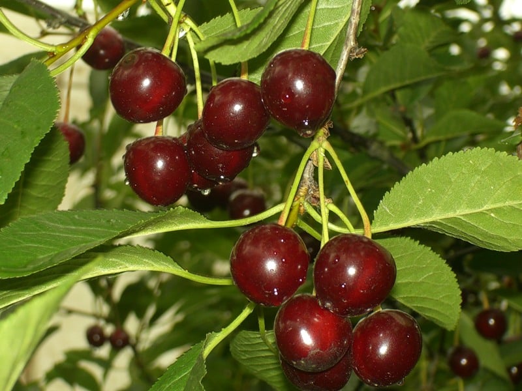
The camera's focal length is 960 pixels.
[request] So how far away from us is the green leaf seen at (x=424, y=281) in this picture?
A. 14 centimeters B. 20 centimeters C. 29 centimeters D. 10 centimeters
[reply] C. 29 centimeters
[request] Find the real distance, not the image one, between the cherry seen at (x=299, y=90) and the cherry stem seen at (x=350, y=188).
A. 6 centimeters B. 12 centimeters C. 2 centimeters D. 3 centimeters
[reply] D. 3 centimeters
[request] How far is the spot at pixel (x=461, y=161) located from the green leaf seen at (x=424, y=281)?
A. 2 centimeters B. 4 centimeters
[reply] B. 4 centimeters
